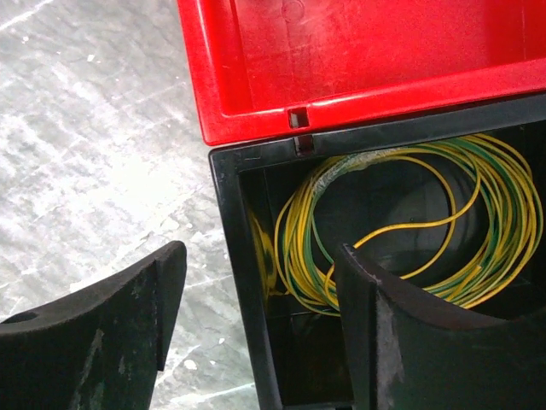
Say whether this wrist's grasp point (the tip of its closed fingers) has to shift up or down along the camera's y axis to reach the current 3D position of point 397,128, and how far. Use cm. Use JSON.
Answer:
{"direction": "up", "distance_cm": 4.5}

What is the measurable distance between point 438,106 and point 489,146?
0.278 feet

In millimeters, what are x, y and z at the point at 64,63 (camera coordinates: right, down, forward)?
(-118, -80, 207)

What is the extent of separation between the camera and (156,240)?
0.748ft

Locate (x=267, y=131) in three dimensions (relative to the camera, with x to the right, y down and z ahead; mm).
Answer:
(-2, -26, 130)

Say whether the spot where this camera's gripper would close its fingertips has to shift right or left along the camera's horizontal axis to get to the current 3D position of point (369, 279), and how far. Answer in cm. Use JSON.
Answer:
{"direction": "right", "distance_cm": 3.1}

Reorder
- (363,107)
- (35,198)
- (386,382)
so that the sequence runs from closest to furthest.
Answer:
(386,382), (363,107), (35,198)

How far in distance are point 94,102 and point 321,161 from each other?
0.439 ft

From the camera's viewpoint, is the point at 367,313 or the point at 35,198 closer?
the point at 367,313

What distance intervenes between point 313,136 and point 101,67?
14.4 centimetres

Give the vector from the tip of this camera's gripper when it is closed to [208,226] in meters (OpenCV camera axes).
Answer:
(-0.033, -0.005, 0.074)

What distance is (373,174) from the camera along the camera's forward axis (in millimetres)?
209

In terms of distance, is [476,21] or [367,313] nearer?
[367,313]

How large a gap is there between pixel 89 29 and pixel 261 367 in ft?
0.645

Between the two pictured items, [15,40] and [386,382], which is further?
[15,40]

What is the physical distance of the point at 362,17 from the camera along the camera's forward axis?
19.2cm

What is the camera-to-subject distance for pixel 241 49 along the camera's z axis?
0.648ft

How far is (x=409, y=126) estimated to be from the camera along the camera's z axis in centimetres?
12.8

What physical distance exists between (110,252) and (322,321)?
0.138 meters

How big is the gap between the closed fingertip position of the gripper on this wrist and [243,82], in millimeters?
92

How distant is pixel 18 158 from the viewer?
22.2 cm

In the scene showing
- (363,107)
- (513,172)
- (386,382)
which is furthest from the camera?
(513,172)

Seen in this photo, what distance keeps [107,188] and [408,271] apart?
18.7cm

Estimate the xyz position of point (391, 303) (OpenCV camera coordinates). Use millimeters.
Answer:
(26, 22, 82)

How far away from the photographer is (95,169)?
22.0 centimetres

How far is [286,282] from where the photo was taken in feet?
0.701

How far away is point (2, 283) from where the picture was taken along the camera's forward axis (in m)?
0.242
